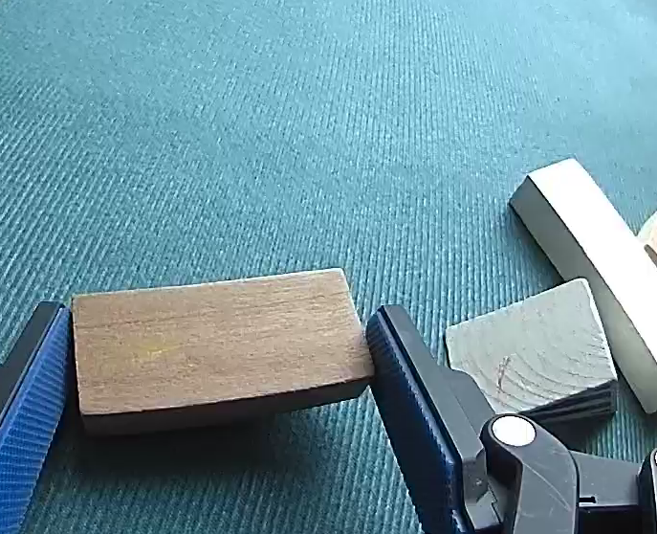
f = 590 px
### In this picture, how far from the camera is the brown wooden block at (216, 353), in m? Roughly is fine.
0.12 m

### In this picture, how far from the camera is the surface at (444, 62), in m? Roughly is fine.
0.25 m

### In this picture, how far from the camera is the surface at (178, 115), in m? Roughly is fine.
0.18 m

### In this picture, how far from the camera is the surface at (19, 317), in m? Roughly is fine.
0.13 m

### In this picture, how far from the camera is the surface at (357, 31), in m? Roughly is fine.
0.24 m

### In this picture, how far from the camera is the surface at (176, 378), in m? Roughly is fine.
0.11 m

